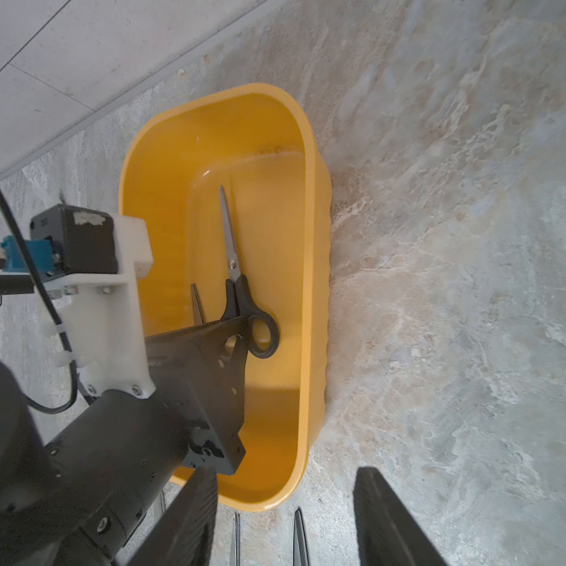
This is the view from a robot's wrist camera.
(1) Which lateral side of the scissors at (239, 303), as seen in the photo, are the fingertips on?
Solution: Right
(2) To put the scissors at (239, 303) at the shallow mustard-yellow plastic storage box at (237, 140), which way in the frame must it move? Answer with up or down.
Solution: Up
(3) is the claw on the right of the shallow mustard-yellow plastic storage box at (237, 140)? (Y/N)
Solution: Y
(4) If the camera-carrying gripper advances 70 mm, do the fingertips travel past the point even with the scissors at (239, 303)? (Y/N)
Solution: N
